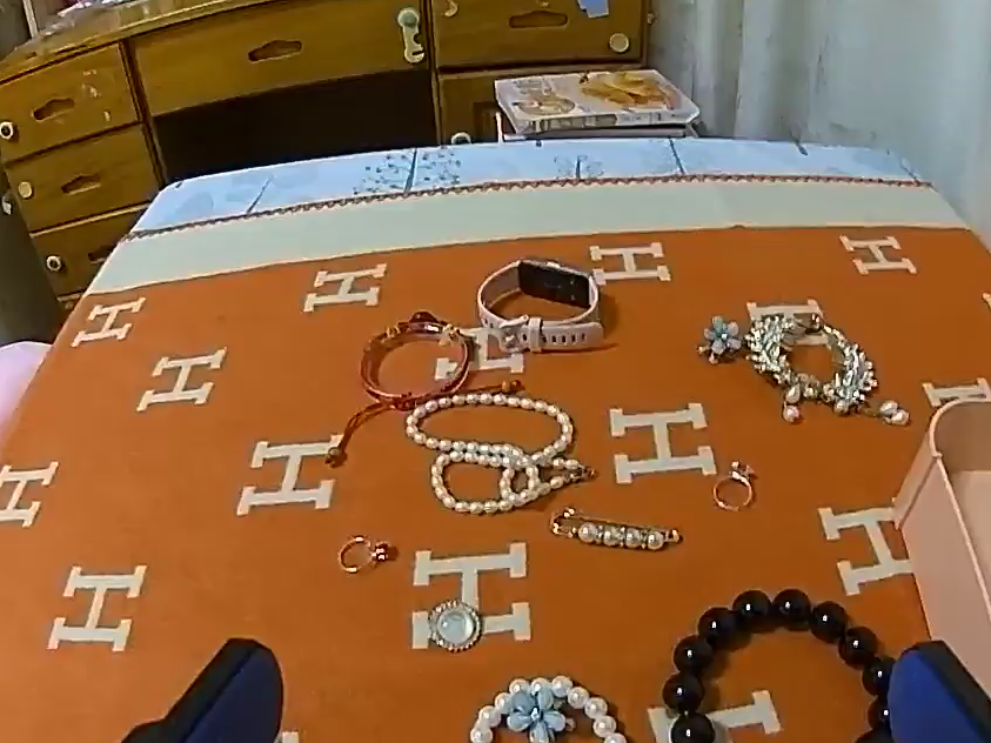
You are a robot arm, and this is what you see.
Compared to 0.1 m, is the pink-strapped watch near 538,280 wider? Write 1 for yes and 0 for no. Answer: 0
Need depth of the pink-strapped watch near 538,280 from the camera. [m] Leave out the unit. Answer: 0.401
